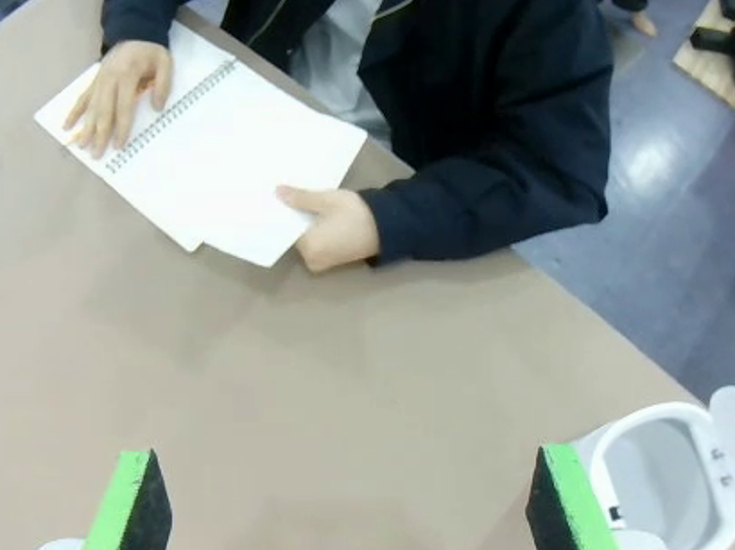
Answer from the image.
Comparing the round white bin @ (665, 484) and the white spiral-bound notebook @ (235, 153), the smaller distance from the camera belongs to the round white bin.
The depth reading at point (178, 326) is 0.608 meters.
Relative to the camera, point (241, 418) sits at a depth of 0.577 meters.
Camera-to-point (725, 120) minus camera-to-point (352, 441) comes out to 1.364 meters.
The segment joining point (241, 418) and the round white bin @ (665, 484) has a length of 0.391 meters.
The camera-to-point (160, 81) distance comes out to 0.688 meters.
